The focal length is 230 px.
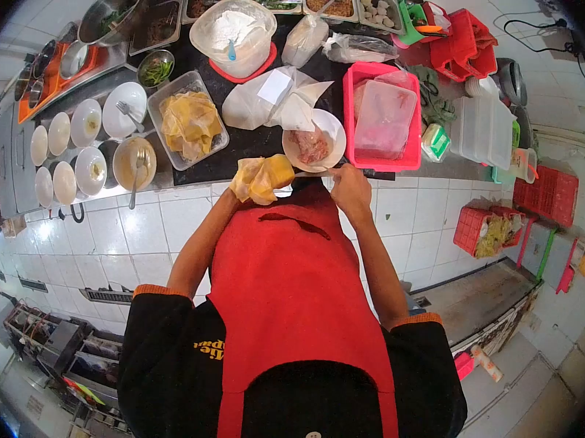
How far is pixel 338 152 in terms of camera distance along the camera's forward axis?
1.942 ft

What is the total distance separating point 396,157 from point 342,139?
0.203 metres

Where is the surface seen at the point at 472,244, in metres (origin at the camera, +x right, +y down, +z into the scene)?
(1.759, 0.241, 1.666)

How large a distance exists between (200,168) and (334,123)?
1.300 ft

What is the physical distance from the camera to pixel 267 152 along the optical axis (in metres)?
0.605

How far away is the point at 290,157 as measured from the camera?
57.7cm

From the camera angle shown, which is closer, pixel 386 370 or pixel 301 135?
pixel 386 370

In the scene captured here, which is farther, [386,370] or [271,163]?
[271,163]

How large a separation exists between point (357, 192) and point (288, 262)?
8.19 inches

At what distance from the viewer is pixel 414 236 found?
6.034 ft

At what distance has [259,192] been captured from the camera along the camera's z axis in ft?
1.838

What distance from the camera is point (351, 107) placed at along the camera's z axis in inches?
19.85

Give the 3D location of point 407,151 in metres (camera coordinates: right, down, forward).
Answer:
(0.352, -0.209, 0.607)

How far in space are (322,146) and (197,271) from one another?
441mm

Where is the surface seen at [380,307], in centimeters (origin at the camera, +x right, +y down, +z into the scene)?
(19.3, 19.2, 43.7)

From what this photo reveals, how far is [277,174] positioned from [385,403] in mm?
539

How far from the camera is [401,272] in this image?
6.229 ft

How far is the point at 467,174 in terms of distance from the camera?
71.1 centimetres

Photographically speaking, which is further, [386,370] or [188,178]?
[188,178]

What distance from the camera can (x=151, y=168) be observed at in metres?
0.551

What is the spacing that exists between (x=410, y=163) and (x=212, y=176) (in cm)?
58.1
